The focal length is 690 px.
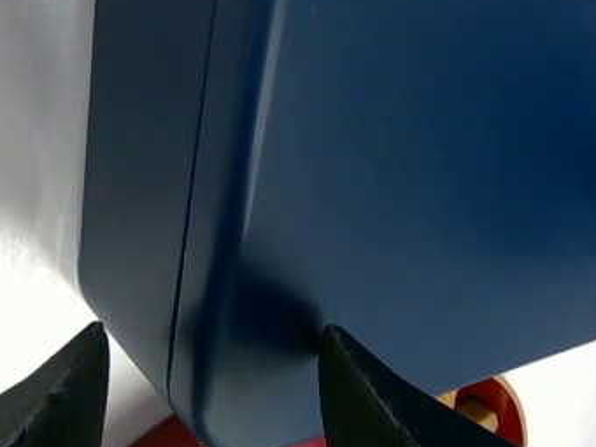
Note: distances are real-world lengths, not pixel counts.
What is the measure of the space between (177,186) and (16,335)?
7.6 cm

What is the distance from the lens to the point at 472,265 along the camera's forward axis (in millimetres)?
172

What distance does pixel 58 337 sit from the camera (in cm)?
18.3

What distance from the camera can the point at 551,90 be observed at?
162 millimetres

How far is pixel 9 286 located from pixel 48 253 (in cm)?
1.3

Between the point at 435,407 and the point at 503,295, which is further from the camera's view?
the point at 503,295

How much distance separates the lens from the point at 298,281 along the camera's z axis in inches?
5.38

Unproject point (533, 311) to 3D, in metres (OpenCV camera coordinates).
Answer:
(0.066, 0.025, 0.202)

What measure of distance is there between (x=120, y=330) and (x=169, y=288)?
0.099 feet

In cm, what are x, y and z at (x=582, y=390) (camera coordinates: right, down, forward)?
(17.2, 10.2, 43.2)

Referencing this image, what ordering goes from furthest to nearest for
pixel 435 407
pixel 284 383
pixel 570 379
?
pixel 570 379, pixel 284 383, pixel 435 407

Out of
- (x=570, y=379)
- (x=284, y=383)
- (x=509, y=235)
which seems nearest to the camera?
(x=284, y=383)

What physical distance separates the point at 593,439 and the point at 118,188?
439mm

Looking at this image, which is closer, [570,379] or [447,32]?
[447,32]

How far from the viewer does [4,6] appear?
0.468 ft

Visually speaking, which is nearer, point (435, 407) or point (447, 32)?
point (435, 407)

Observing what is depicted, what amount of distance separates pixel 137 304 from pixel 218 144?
49 millimetres

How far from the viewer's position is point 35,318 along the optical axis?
0.18 metres

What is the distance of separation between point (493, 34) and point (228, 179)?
6.3cm

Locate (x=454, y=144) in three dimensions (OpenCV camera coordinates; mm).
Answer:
(32, -16, 149)

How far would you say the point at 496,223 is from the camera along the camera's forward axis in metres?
0.17

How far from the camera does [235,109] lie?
4.55 inches

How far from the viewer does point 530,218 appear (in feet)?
0.59
